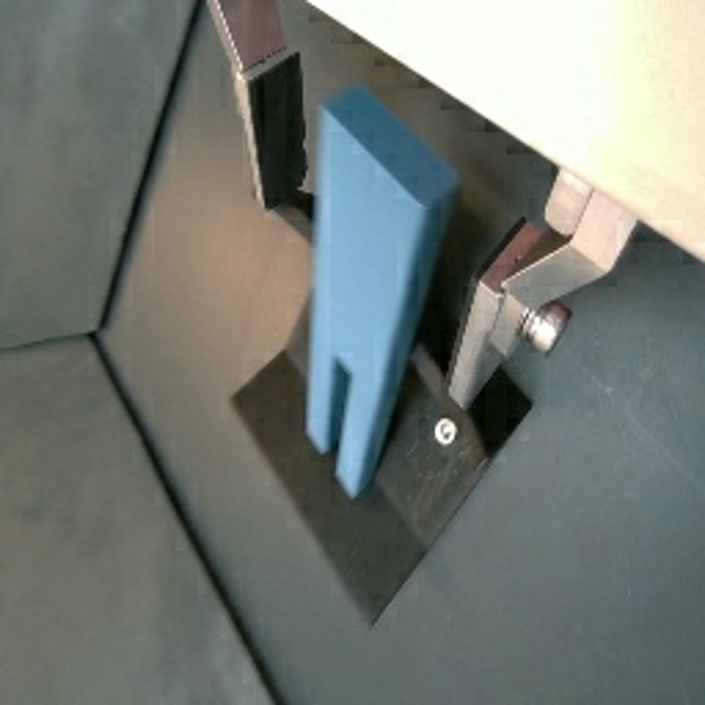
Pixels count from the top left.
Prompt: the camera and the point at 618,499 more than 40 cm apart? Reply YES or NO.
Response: NO

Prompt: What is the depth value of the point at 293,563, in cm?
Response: ~28.1 cm

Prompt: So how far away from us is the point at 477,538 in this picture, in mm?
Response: ~212 mm

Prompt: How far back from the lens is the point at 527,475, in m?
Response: ~0.198 m

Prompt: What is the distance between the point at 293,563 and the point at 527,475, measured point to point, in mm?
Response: ~157 mm

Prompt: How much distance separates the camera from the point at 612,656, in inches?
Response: ~7.2 in

